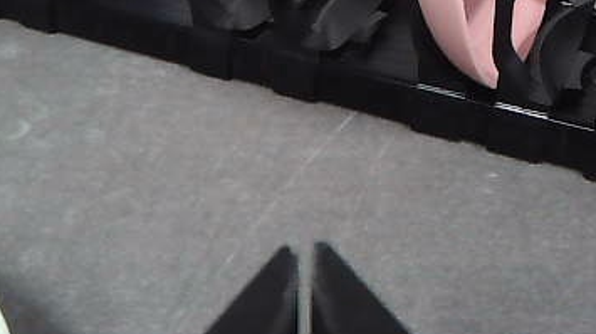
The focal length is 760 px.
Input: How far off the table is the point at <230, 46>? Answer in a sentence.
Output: Relative to the table, the height of the point at <230, 46> is 0.8 inches.
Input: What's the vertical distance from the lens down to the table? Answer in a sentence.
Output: The lens's height over the table is 8.3 inches.
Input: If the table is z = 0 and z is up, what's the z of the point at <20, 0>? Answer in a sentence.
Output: Measured up from the table, the point at <20, 0> is at 0.6 inches.
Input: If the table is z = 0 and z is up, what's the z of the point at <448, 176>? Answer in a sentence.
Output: Relative to the table, the height of the point at <448, 176> is 0.0 inches.
